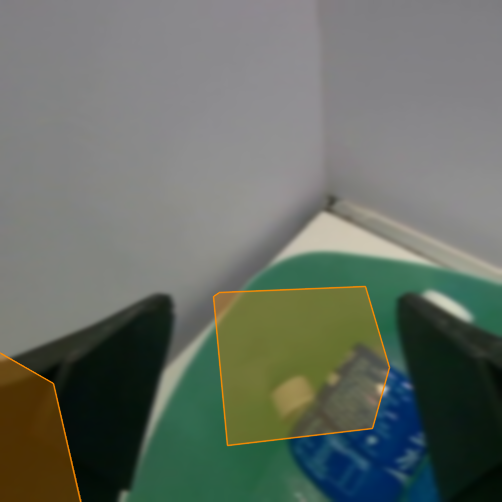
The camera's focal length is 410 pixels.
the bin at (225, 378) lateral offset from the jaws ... 37 mm to the left
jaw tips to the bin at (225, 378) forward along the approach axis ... 13 mm
